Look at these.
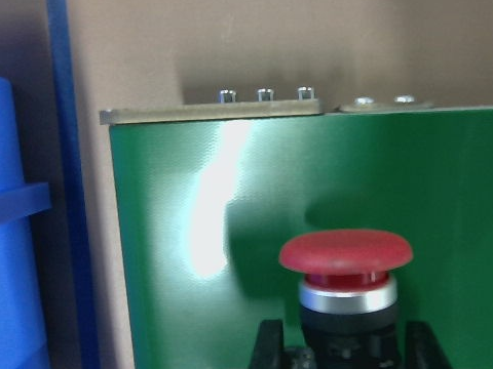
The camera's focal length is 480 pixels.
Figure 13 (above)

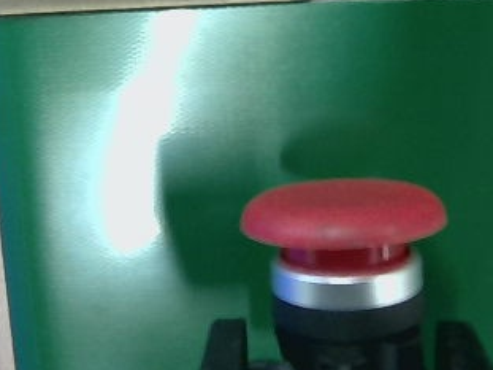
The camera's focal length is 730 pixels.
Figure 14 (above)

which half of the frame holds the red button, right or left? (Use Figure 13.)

right

